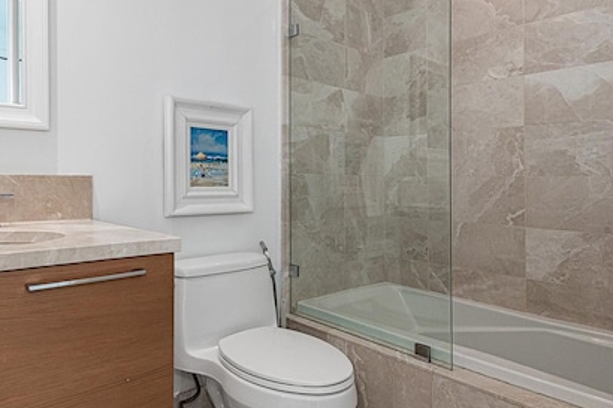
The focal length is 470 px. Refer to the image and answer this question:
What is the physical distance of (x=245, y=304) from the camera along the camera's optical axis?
1812mm

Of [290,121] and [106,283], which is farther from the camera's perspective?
[290,121]

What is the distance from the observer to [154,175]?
5.75ft

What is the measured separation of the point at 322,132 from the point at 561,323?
1298 millimetres

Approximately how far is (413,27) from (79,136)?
4.16 ft

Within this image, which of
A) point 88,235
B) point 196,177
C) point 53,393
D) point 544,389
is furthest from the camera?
point 196,177

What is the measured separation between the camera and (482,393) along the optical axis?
4.93 feet

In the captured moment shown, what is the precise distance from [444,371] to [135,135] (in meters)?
1.34

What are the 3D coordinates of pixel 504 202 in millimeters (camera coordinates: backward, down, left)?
(-2272, -13, -915)

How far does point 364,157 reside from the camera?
2.01 meters

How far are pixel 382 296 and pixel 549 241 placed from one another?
80cm

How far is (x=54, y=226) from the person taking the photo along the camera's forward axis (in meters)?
1.40

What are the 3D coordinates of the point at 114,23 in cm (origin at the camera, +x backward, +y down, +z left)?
(-161, -65, 69)

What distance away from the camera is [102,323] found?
105 centimetres

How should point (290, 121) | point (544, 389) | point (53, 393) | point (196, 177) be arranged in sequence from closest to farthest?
point (53, 393) < point (544, 389) < point (196, 177) < point (290, 121)

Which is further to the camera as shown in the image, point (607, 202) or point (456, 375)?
point (607, 202)

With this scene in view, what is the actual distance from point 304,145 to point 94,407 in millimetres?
1436

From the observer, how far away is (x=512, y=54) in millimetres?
2207

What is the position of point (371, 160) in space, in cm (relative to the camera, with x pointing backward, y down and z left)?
(-198, -18, -27)

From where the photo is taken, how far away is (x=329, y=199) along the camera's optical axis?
215 cm

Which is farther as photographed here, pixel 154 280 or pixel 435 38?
pixel 435 38

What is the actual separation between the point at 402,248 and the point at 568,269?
75 cm

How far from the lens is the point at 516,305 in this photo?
225 centimetres
